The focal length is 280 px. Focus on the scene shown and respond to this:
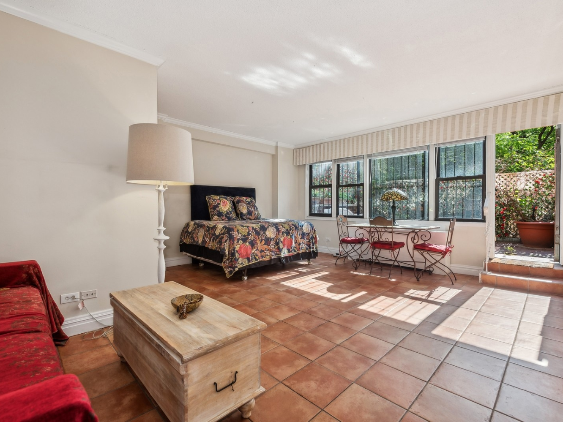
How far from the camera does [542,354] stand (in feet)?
6.68

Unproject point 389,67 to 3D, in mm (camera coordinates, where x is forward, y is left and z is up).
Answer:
(2930, -1112, 1488)

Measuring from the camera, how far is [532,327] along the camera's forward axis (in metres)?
2.49

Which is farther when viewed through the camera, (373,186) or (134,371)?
(373,186)

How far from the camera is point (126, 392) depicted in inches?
63.5

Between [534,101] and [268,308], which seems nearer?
[268,308]

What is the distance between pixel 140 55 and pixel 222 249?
2444 millimetres

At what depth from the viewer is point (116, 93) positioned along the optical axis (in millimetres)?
2522

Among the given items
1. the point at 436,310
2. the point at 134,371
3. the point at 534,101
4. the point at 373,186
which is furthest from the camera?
the point at 373,186

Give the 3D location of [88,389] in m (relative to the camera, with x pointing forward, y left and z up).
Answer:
(1.62, 1.13, -1.04)

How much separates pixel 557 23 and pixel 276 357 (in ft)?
11.0

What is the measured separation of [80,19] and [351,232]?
508 cm

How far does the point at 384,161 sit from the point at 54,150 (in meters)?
5.03

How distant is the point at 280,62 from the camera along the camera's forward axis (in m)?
2.85

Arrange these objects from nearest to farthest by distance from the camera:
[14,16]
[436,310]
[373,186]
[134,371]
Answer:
[134,371] < [14,16] < [436,310] < [373,186]

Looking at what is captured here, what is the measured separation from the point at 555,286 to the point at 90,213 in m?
5.08

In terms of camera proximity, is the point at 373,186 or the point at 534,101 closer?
the point at 534,101

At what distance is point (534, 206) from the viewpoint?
19.4 ft

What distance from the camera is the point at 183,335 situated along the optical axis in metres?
1.28

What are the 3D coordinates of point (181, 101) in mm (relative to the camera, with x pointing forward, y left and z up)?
(3887, 1388, 1523)

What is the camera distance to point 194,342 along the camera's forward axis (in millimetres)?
1211

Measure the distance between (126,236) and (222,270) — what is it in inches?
87.3

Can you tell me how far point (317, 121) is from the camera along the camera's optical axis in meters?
4.85
